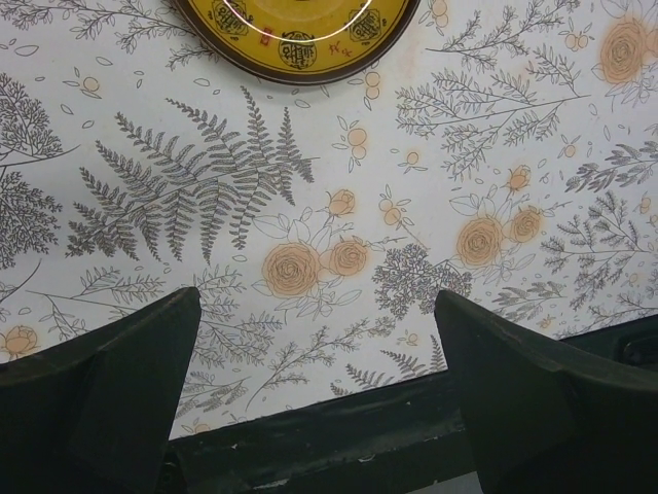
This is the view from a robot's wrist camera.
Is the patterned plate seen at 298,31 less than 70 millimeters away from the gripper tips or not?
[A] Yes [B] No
B

